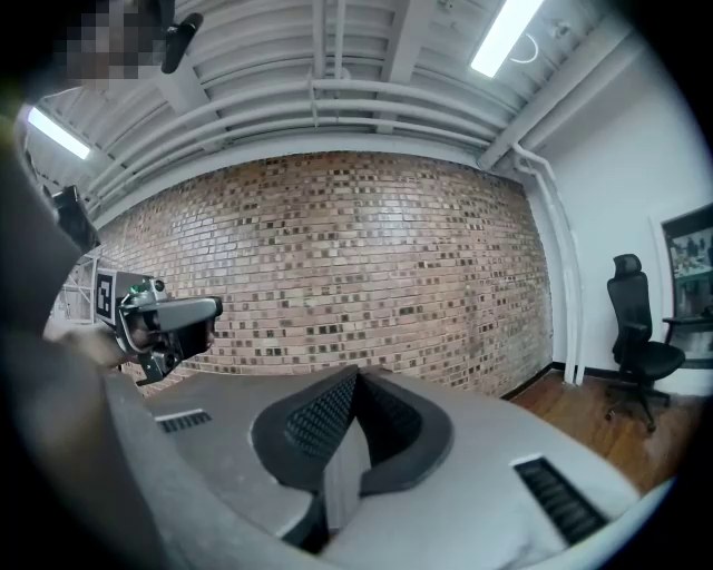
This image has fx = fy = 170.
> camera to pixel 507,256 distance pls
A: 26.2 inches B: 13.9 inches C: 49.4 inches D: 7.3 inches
C
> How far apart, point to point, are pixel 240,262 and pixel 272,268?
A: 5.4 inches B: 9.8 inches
B
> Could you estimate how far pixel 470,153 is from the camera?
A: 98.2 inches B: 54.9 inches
B
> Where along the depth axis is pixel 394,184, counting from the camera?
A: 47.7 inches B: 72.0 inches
A
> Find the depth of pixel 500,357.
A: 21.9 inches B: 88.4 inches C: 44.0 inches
C
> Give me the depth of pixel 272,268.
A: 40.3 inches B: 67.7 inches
A
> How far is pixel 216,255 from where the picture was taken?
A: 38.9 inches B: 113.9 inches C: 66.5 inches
A
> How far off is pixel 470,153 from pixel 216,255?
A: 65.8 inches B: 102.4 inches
B
